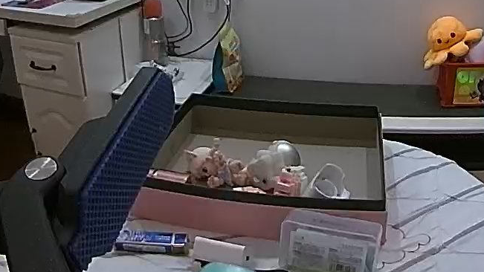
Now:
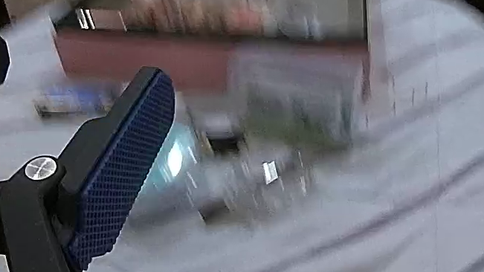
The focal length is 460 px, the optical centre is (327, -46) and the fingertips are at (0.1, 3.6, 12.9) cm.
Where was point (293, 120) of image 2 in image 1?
[329, 265]
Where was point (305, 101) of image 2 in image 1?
[338, 252]
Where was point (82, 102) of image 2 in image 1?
[151, 242]
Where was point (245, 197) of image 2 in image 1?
out of view
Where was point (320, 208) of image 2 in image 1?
out of view
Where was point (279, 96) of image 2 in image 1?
[320, 247]
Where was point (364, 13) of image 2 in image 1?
[382, 176]
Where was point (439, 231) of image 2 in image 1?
out of view
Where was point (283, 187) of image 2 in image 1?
out of view
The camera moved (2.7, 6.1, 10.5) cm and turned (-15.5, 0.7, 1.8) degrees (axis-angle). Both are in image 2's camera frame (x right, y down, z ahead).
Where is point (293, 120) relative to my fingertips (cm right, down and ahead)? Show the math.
In image 1: (329, 265)
Lens distortion: too large to triangulate
Depth ≈ 28.5 cm
Right of the camera ≈ -2.2 cm
Down from the camera ≈ 10.8 cm
From the fingertips = (right, down, depth) − fingertips = (-2.2, 10.8, 28.5) − (0.1, 3.6, 12.9) = (-2.3, 7.2, 15.6) cm
If I closed now, would that point be between the fingertips? no
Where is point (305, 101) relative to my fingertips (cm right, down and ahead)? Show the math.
In image 1: (338, 252)
Lens distortion: too large to triangulate
Depth ≈ 28.1 cm
Right of the camera ≈ -1.4 cm
Down from the camera ≈ 9.3 cm
From the fingertips = (right, down, depth) − fingertips = (-1.4, 9.3, 28.1) − (0.1, 3.6, 12.9) = (-1.5, 5.7, 15.2) cm
If I closed now, would that point be between the fingertips? no
